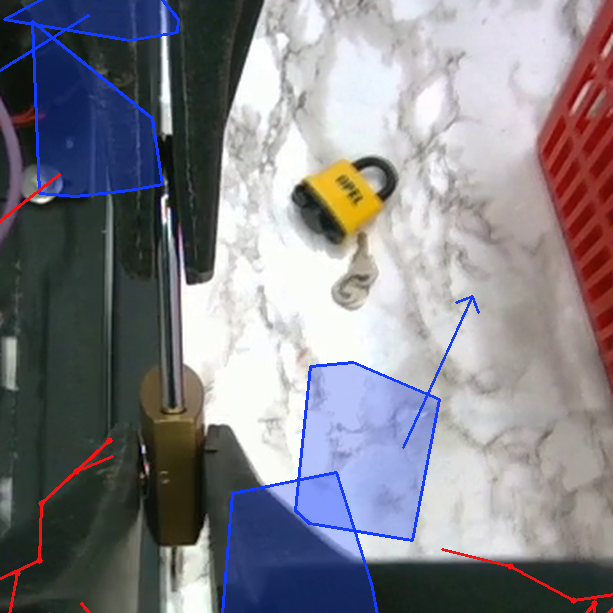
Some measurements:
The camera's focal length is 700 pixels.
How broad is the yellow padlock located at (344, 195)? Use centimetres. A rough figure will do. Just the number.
5
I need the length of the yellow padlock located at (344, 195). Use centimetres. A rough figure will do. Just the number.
7
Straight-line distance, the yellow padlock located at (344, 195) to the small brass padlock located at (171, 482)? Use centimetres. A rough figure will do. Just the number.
36
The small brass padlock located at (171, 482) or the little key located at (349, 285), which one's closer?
small brass padlock
